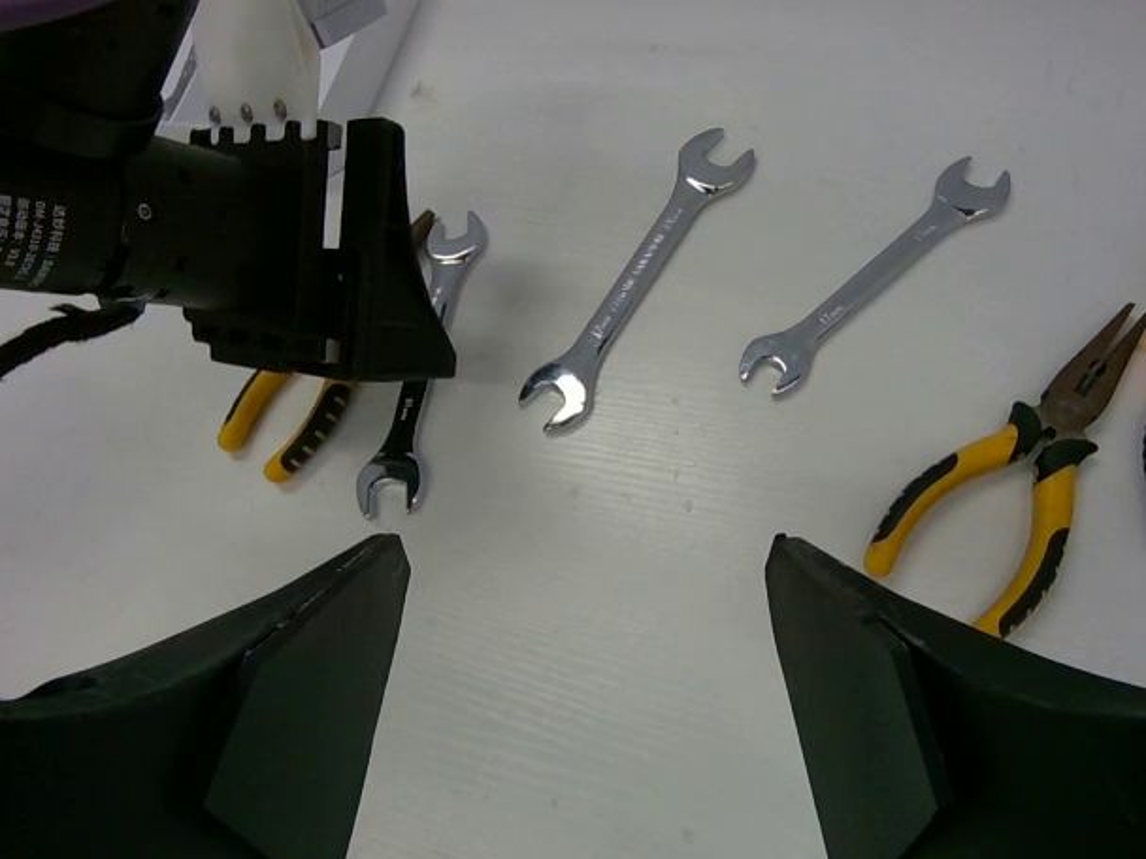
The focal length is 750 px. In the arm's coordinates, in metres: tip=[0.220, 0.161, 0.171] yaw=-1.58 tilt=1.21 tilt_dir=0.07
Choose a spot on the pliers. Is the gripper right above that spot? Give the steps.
Pliers: at (1050, 424)
Spot straight below the gripper: (675, 637)
Error right in the picture ≈ 0.153 m
Error up in the picture ≈ 0.078 m
Picture right, in the arm's axes = (cos(yaw), sin(yaw)) = (cos(-1.58), sin(-1.58)) = (-0.009, -1.000)
Picture up, in the arm's axes = (-sin(yaw), cos(yaw)) = (1.000, -0.009)
Move = error right × picture right + error up × picture up = 0.153 × (-0.009, -1.000) + 0.078 × (1.000, -0.009) = (0.077, -0.154) m
Target = tip + move = (0.220, 0.161) + (0.077, -0.154) = (0.297, 0.007) m
Length of the move = √(0.077² + (-0.154)²) = 0.172 m
Lined up (within 0.02 m)? 0.172 ≥ 0.02, so no
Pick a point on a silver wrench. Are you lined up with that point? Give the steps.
Silver wrench: at (451, 255)
Spot straight below the gripper: (675, 637)
Error right in the picture ≈ -0.111 m
Error up in the picture ≈ 0.201 m
Picture right, in the arm's axes = (cos(yaw), sin(yaw)) = (cos(-1.58), sin(-1.58)) = (-0.009, -1.000)
Picture up, in the arm's axes = (-sin(yaw), cos(yaw)) = (1.000, -0.009)
Move = error right × picture right + error up × picture up = -0.111 × (-0.009, -1.000) + 0.201 × (1.000, -0.009) = (0.202, 0.109) m
Target = tip + move = (0.220, 0.161) + (0.202, 0.109) = (0.422, 0.270) m
Length of the move = √(0.202² + 0.109²) = 0.230 m
Lined up (within 0.02 m)? 0.230 ≥ 0.02, so no
